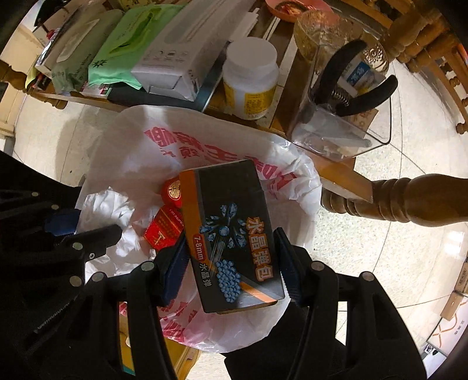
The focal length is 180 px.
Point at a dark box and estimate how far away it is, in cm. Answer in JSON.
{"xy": [230, 231], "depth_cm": 10.0}
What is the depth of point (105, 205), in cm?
11.9
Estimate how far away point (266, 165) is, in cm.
17.1
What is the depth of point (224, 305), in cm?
9.0
